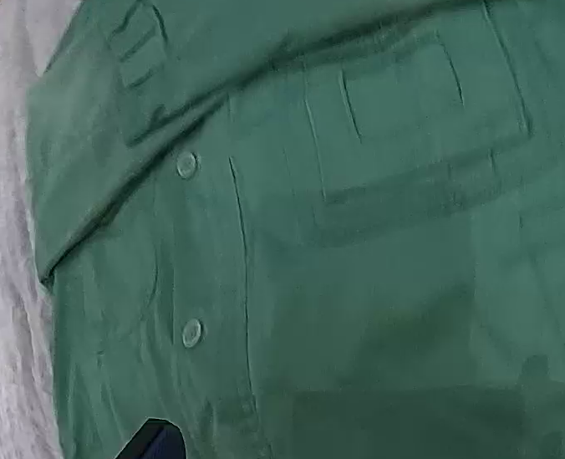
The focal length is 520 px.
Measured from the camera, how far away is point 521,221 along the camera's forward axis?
155mm

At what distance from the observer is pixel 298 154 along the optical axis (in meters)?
0.226

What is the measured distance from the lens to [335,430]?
192 mm

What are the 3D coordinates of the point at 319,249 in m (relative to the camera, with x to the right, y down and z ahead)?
(0.015, 0.008, 0.209)

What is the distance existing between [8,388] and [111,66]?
381mm

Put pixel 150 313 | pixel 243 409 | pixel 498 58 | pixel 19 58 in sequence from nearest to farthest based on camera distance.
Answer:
pixel 498 58 < pixel 243 409 < pixel 150 313 < pixel 19 58

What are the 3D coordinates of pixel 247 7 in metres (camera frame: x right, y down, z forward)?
(-0.023, -0.117, 0.255)

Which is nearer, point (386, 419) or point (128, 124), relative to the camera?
point (386, 419)

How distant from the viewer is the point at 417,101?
19.0 cm

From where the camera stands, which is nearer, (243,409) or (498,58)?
(498,58)

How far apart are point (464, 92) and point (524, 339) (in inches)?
3.64

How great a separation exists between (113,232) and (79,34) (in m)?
0.191

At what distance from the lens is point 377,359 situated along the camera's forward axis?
0.184 m

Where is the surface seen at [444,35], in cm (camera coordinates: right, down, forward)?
(6.0, -7.8, 18.5)

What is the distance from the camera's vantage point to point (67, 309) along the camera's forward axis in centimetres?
36.8

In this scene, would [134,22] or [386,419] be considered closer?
[386,419]

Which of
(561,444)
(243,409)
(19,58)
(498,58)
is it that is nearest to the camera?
(561,444)

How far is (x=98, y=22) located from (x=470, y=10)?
304 millimetres

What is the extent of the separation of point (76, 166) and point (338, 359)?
0.869 ft

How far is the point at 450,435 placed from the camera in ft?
0.528

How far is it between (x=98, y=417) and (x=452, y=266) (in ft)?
0.889

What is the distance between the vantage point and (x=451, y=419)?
0.161 meters

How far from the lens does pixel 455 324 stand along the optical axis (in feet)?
0.544
